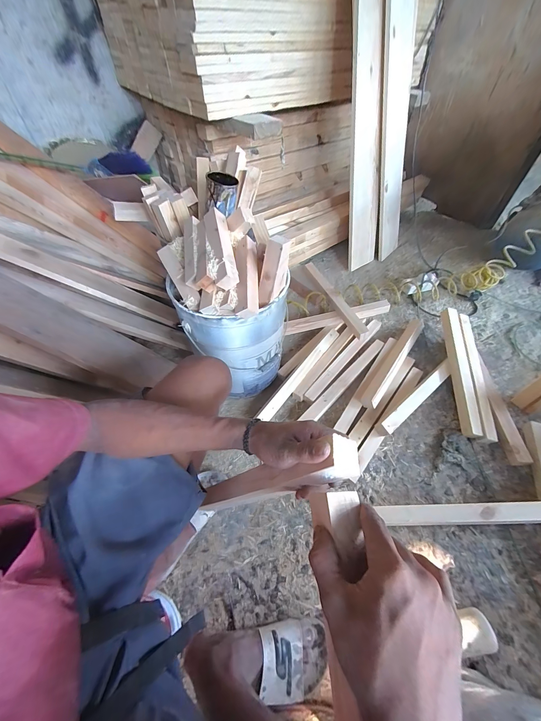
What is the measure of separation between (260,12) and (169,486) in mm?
1321

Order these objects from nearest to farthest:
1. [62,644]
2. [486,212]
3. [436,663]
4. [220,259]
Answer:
[436,663] < [62,644] < [220,259] < [486,212]

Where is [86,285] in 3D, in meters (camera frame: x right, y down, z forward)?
(-0.578, -0.237, 0.836)

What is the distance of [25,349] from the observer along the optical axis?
0.641 metres

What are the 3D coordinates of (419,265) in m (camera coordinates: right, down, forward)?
(0.718, -0.461, 1.286)

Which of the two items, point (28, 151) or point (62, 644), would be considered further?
point (28, 151)

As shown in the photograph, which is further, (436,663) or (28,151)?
(28,151)

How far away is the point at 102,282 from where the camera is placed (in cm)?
87.9

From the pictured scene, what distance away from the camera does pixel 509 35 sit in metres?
1.137

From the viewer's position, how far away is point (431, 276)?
1.109m

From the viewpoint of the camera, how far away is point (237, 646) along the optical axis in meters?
0.452

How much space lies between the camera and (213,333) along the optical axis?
0.608 metres

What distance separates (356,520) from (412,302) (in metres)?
1.058

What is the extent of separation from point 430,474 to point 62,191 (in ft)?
4.738

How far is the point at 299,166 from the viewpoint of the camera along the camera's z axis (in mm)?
1293

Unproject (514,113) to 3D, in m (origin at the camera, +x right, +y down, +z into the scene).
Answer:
(1.117, -1.132, 1.221)

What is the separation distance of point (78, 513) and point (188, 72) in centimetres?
111.9

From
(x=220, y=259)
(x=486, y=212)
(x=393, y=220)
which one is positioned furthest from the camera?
(x=486, y=212)

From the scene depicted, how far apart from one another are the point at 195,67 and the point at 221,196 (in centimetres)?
46.6

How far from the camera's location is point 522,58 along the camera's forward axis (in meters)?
1.134

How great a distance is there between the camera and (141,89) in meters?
1.026

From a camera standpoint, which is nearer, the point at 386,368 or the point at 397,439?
the point at 397,439

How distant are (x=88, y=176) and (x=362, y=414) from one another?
122.0 cm
